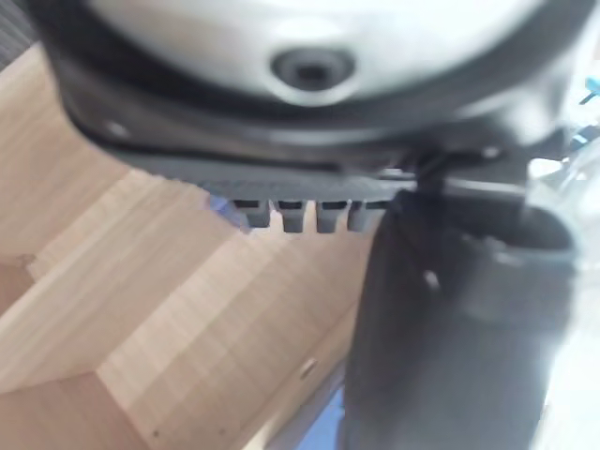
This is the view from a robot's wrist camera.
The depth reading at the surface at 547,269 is 4 cm.
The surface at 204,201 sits 50 cm from the camera.
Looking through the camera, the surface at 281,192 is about 8 cm away.
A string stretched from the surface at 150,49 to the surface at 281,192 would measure 4 cm.
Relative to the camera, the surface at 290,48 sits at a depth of 4 cm.
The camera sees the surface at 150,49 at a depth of 4 cm.
